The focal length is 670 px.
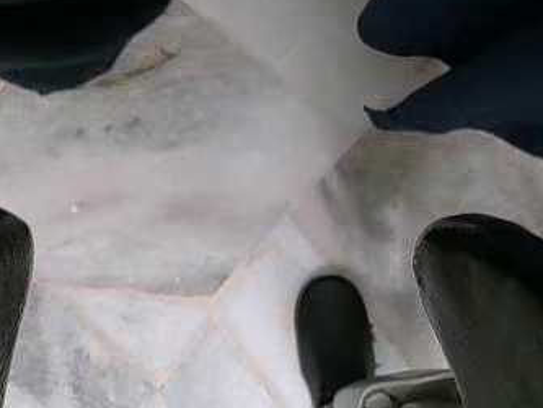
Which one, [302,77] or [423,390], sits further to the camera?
[302,77]

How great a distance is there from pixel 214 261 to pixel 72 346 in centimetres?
16.2

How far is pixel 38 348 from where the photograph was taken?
0.630 meters

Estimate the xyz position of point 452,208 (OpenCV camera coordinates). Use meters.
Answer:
(0.163, 0.004, 0.633)

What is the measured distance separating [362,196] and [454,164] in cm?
8.8

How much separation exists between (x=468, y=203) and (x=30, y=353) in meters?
0.442

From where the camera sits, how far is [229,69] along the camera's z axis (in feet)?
2.098

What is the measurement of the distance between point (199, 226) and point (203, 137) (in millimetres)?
85

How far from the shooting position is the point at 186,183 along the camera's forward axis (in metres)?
0.637

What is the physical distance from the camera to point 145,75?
639mm

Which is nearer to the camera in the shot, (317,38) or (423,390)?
(423,390)

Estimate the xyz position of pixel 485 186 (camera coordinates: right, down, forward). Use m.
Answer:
(0.193, -0.016, 0.636)

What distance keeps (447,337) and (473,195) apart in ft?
1.834

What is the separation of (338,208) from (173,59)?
21.3 centimetres

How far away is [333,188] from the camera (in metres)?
0.637

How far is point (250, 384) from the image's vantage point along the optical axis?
2.056 ft

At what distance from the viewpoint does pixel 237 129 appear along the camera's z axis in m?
0.639

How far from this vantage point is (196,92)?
63.9cm

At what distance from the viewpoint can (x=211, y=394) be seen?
24.64 inches

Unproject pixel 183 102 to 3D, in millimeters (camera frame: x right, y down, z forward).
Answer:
(-87, -99, 638)

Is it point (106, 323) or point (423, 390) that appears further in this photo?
point (106, 323)
